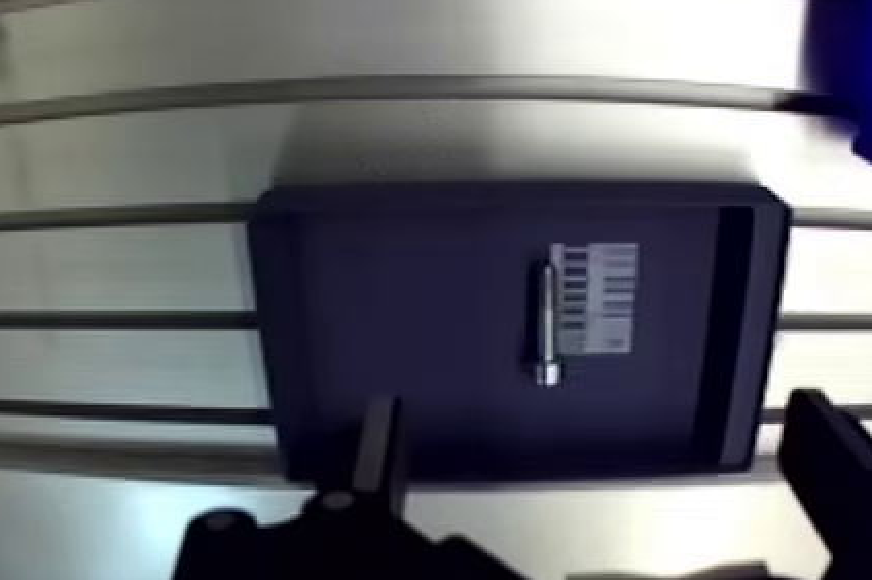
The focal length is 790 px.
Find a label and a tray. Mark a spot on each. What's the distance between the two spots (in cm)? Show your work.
Label: at (599, 303), depth ~ 32.8 cm
Tray: at (371, 319), depth ~ 33.3 cm
Difference in the image plane ~ 9.6 cm
Depth difference = 33.3 - 32.8 = 0.5 cm
Straight-line distance = sqrt(difference in the image plane**2 + depth difference**2) = sqrt(9.6**2 + 0.5**2) = 9.6 cm
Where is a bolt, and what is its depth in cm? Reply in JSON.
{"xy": [548, 323], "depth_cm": 32.2}
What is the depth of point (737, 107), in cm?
29.9
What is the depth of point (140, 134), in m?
0.30
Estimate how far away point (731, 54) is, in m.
0.29
